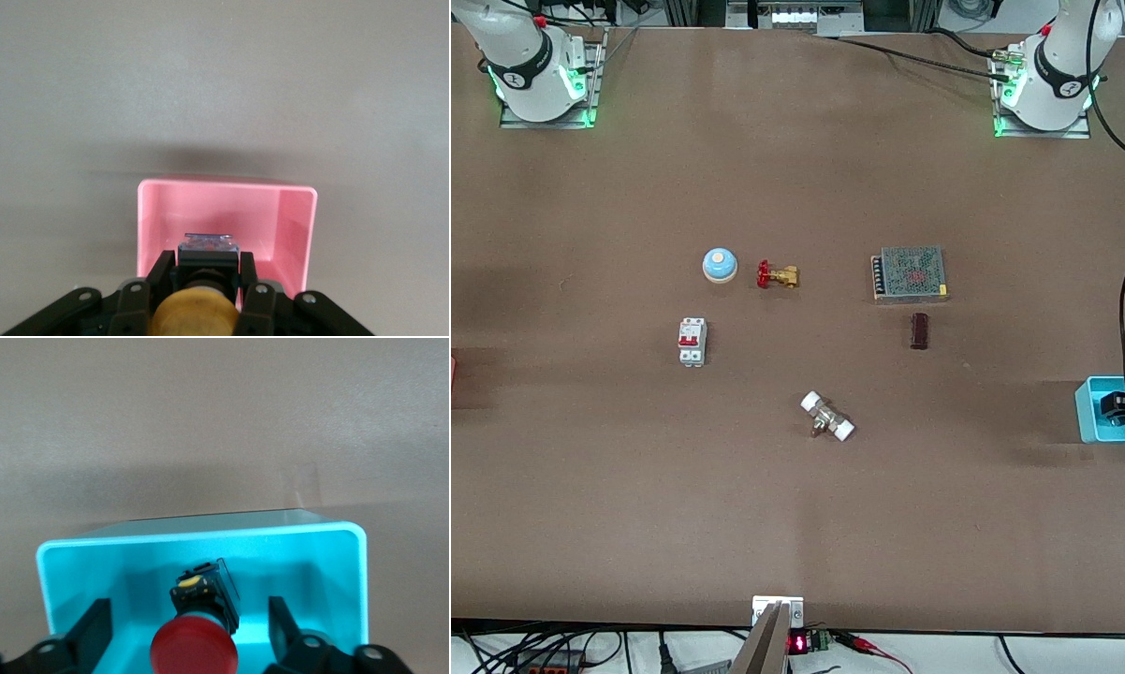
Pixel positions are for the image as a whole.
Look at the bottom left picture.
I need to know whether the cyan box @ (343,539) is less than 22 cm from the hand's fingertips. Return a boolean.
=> True
